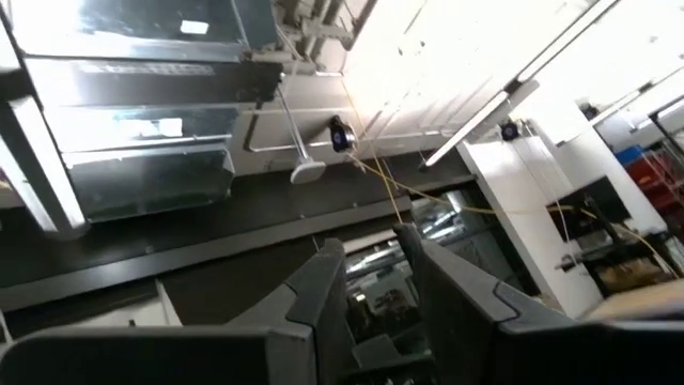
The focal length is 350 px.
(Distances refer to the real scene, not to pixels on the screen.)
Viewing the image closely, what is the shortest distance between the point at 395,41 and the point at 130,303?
3144 mm

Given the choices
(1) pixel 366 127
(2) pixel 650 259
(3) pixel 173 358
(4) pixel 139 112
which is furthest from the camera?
(1) pixel 366 127

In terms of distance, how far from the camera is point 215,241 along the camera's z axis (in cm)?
343.9

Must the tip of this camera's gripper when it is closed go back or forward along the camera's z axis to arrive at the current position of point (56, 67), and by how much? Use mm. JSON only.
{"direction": "forward", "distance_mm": 1407}

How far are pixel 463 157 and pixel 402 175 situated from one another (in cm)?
132.4

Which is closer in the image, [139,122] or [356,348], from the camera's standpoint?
[139,122]

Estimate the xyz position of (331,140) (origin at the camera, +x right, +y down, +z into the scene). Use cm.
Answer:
(-17.7, -55.6, 364.0)

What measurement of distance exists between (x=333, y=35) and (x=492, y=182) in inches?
152.92

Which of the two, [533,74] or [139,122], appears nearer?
[139,122]

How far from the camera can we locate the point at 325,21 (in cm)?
216.3

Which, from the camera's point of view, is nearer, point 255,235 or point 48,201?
point 48,201

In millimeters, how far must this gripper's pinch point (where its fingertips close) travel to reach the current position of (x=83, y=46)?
1900

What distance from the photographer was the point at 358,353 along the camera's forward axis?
10.961ft

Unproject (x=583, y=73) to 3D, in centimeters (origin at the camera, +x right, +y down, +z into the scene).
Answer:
(337.4, -173.2, 492.8)

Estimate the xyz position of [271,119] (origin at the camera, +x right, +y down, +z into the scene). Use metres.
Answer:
(-0.706, -0.683, 3.176)

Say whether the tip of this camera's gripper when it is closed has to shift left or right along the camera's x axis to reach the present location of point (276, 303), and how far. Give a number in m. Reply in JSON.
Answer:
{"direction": "left", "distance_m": 0.024}

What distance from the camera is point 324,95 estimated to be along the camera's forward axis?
307.5 cm

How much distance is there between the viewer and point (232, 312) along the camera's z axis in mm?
3226

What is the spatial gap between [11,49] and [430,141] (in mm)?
4529

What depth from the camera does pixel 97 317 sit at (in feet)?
9.207

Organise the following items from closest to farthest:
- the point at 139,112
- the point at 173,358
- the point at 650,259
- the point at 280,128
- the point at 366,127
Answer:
the point at 173,358 → the point at 139,112 → the point at 650,259 → the point at 280,128 → the point at 366,127

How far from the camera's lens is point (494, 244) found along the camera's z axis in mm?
5357

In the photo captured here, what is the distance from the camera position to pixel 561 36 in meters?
2.327

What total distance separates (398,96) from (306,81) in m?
1.174

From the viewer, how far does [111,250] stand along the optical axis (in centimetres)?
300.9

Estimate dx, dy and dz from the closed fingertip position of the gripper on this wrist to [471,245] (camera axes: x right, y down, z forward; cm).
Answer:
(184.6, 76.4, 509.3)

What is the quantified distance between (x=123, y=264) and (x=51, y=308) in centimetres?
55.8
